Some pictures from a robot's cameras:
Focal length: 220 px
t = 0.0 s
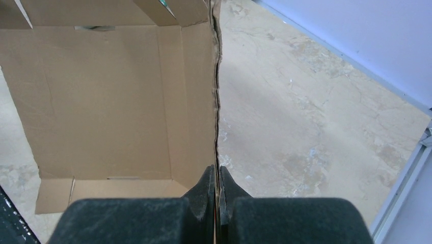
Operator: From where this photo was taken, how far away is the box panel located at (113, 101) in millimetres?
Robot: 344 mm
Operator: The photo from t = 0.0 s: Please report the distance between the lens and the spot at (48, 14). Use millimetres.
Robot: 299 mm
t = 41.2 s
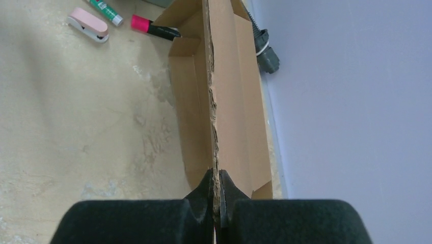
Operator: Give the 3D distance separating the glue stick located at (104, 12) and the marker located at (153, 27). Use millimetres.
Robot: 91 mm
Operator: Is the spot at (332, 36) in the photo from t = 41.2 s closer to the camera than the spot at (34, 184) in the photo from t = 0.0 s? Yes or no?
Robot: no
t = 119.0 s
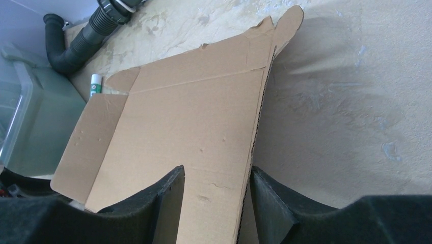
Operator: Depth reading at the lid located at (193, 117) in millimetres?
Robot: 266 mm
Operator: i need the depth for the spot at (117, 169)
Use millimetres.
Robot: 306 mm
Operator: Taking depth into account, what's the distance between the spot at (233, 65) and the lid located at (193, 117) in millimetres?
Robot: 77 mm
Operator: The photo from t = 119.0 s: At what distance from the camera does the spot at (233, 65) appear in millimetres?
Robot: 257 mm
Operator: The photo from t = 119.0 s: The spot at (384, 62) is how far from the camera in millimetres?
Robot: 178 mm
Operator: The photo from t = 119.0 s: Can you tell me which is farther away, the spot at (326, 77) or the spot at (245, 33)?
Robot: the spot at (245, 33)
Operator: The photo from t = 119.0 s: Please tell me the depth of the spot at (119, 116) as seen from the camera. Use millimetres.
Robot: 353 mm
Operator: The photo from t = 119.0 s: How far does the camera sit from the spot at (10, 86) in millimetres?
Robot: 385 mm
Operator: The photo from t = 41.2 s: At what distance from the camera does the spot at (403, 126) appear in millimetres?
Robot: 403 mm
